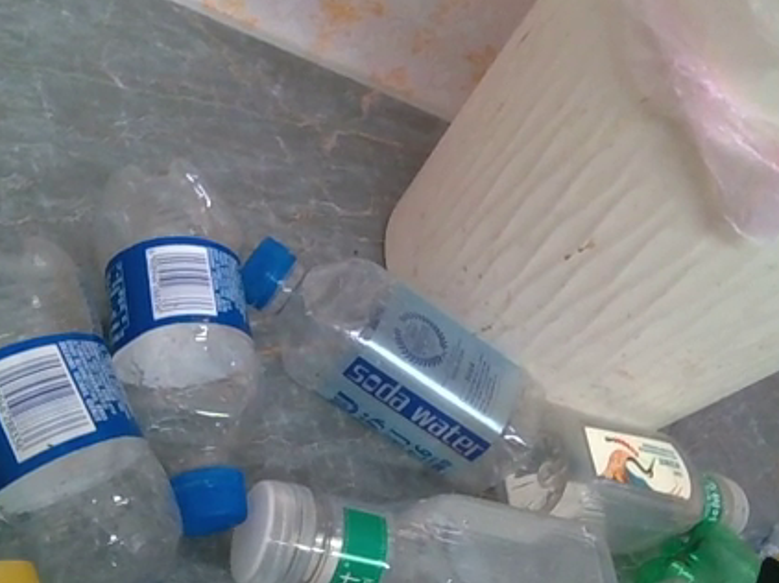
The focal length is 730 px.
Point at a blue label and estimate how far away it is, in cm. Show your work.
Pixel: (37, 399)
Edge pixels: (8, 347), (56, 459)
Apparent size = √((56 − 8)² + (459 − 347)²) = 122 px
Physical size ≈ 3.9 cm
Distance from the camera = focal length × physical size / apparent size = 730 × 3.9 / 122 = 23.3 cm
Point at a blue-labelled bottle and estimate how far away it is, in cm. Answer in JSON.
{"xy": [67, 480], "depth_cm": 22.2}
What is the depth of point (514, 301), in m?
0.360
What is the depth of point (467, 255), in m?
0.373
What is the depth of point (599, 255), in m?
0.321
